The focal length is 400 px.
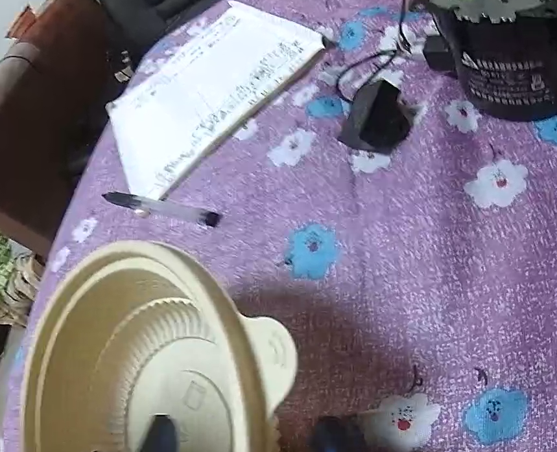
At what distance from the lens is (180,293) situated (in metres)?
0.149

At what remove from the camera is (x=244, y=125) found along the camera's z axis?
24.8 centimetres

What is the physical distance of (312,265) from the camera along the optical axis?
0.166 m

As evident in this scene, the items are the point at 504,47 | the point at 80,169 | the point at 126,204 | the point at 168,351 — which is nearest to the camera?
the point at 504,47

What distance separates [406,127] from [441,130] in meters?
0.018

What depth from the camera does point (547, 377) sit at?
0.095 meters

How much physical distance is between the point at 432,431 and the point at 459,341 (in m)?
0.030

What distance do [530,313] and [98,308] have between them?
0.170m

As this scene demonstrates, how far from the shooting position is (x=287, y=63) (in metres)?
0.250

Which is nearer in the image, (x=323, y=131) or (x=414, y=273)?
(x=414, y=273)

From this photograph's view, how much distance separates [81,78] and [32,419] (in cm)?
137.7

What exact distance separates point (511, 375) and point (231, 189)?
16.7cm

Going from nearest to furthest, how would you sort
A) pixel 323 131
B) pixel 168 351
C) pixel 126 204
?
pixel 168 351
pixel 323 131
pixel 126 204

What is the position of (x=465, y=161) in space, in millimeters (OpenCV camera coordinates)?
(76, -30, 151)

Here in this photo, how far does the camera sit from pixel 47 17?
3.809 ft

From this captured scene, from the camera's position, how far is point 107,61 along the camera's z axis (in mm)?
1327

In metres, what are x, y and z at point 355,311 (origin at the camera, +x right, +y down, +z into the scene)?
(0.029, 0.031, 0.145)

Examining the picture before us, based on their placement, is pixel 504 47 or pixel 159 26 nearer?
pixel 504 47

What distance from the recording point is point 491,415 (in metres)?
0.099

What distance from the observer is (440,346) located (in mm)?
120

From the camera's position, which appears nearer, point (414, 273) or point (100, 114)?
point (414, 273)

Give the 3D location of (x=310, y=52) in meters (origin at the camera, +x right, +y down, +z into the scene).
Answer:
(0.022, -0.113, 0.240)

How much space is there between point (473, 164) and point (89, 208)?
0.290 m
